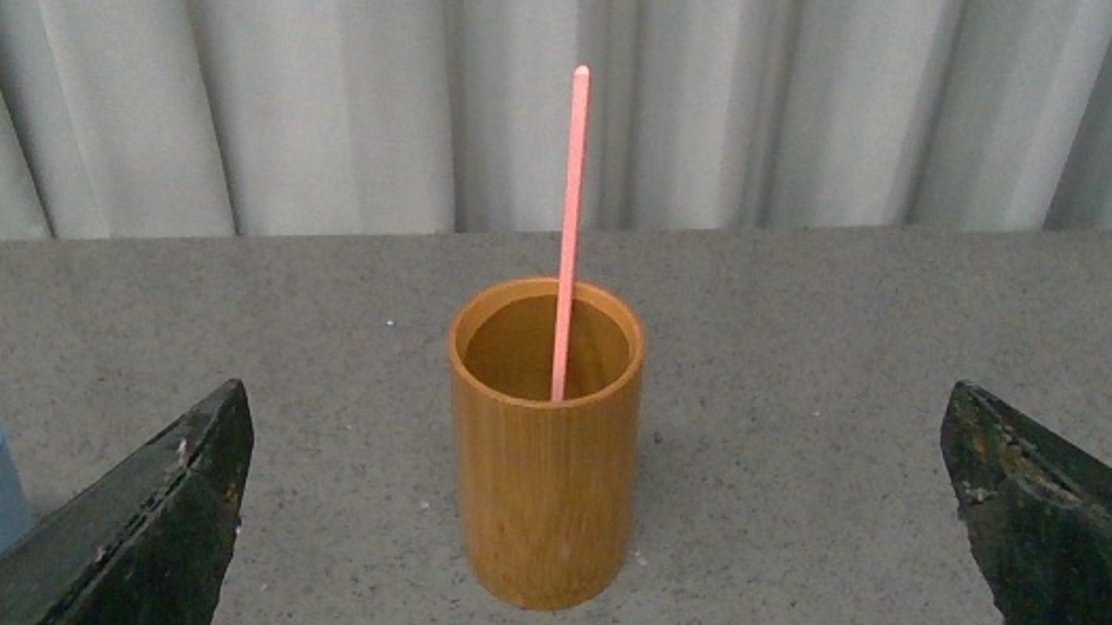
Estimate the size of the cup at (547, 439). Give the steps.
Actual size ≈ 14.6 cm
Edge pixels: (547, 278), (547, 609)
Size in the image = 609 − 278 = 331 px
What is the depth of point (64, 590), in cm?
6.6
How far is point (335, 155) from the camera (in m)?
0.61
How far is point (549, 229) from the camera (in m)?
0.67
